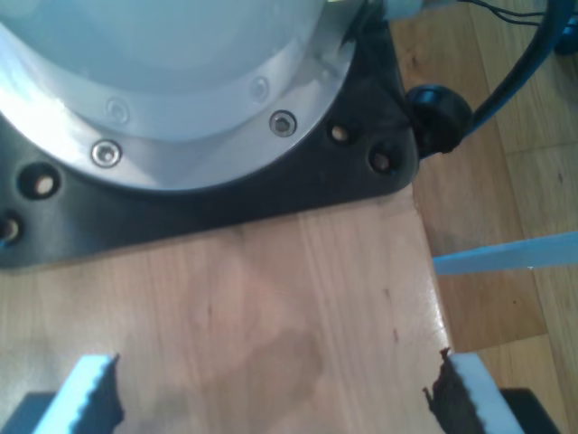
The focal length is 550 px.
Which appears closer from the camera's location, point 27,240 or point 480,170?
point 27,240

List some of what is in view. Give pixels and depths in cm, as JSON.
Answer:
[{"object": "wooden tabletop", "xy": [298, 307], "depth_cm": 18.4}, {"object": "black plate", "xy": [225, 207], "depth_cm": 16.7}]

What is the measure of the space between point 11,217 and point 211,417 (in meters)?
0.088

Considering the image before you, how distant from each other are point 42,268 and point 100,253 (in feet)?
0.059

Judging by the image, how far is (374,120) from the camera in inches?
7.39

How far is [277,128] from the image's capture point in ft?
0.518

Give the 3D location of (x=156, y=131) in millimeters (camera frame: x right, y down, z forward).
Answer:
(-31, -21, 129)

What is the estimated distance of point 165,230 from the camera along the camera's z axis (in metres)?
0.177

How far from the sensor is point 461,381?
0.367ft

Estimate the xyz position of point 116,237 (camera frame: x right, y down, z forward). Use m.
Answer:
(-0.055, 0.005, 0.174)

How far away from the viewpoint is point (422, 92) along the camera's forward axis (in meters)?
0.192

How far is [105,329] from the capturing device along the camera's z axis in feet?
0.572

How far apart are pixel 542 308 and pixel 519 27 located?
0.585 metres

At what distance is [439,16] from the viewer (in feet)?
3.749

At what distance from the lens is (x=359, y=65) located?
170 mm

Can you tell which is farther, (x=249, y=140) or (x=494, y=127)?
(x=494, y=127)

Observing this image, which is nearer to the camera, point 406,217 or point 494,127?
point 406,217

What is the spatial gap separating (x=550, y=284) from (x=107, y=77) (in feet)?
3.645
